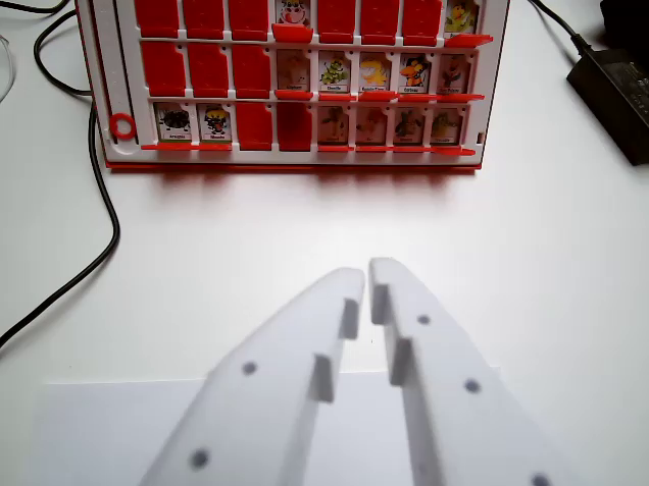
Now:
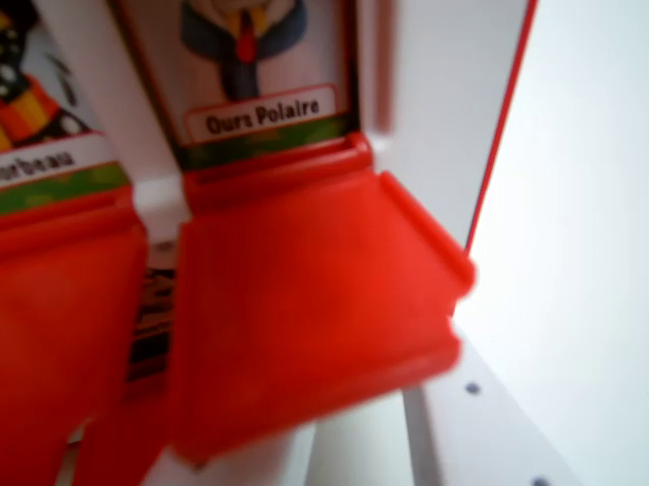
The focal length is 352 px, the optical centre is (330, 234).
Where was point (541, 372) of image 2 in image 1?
[511, 195]
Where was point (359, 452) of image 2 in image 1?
[447, 199]
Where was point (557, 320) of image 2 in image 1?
[518, 183]
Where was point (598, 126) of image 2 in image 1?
[539, 137]
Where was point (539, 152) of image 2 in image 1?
[516, 139]
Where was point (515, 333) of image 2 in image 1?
[503, 183]
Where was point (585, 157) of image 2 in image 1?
[533, 144]
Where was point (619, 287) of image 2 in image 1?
[543, 180]
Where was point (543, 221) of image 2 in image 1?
[516, 157]
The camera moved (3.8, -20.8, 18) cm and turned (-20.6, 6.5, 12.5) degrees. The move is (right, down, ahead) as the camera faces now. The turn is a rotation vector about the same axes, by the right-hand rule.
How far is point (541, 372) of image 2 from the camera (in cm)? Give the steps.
Same point in image 1: (511, 195)
Lens distortion: small
Without the rotation = (511, 195) rotated by (20.6, -6.5, -12.5) degrees = (455, 23)
Parallax in y = 23 - 372 = -349 px
Pixels from centre = 23 - 234 = -211 px
Depth = (focal length × move down - pixels from centre × move ahead) / parallax = (352 × (-20.8) - (-211) × 18) / (-349) = (-7321.6 - (-3798)) / (-349) = -3523.6 / (-349) = 10.1 cm
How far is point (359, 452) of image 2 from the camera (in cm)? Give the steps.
Same point in image 1: (447, 199)
Lens distortion: small
Without the rotation = (447, 199) rotated by (20.6, -6.5, -12.5) degrees = (389, 41)
Parallax in y = 41 - 452 = -411 px
Pixels from centre = 41 - 234 = -193 px
Depth = (focal length × move down - pixels from centre × move ahead) / parallax = (352 × (-20.8) - (-193) × 18) / (-411) = (-7321.6 - (-3474)) / (-411) = -3847.6 / (-411) = 9.4 cm
